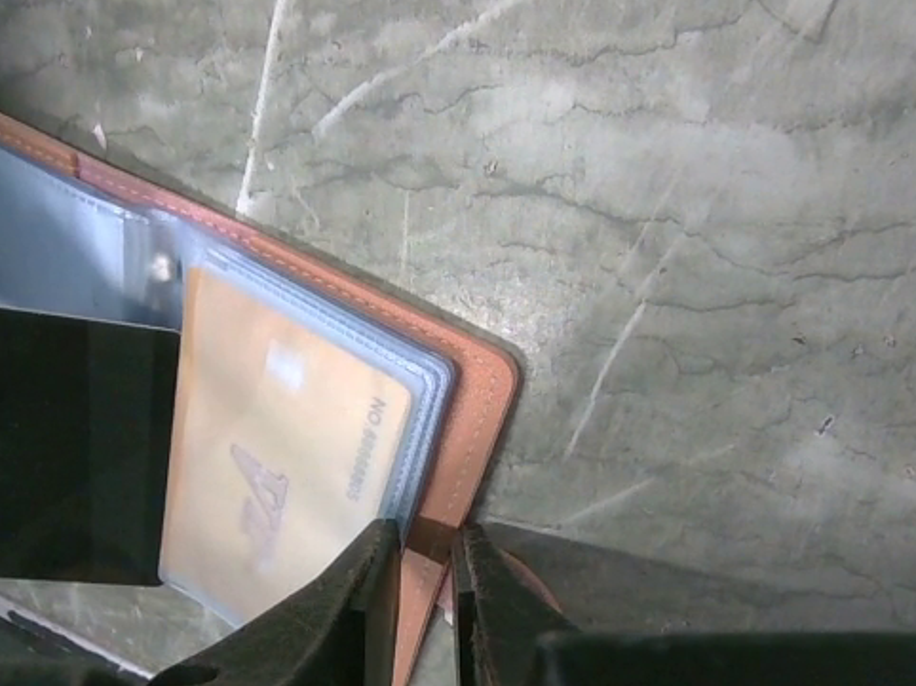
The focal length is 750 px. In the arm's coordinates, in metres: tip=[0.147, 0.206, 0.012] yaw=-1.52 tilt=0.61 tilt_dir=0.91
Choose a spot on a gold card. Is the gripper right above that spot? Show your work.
Gold card: pixel (291, 426)
Spot straight below the gripper: (439, 529)
Error right in the image ≈ -0.030 m
Error up in the image ≈ 0.019 m
Image right, in the arm's axes = (cos(yaw), sin(yaw)) = (cos(-1.52), sin(-1.52)) = (0.051, -0.999)
Image up, in the arm's axes = (-sin(yaw), cos(yaw)) = (0.999, 0.051)
Move = error right × image right + error up × image up = -0.030 × (0.051, -0.999) + 0.019 × (0.999, 0.051) = (0.017, 0.031) m
Target = tip + move = (0.147, 0.206) + (0.017, 0.031) = (0.164, 0.237) m
Length of the move = √(0.017² + 0.031²) = 0.035 m
Lined up (within 0.02 m)? 0.035 ≥ 0.02, so no
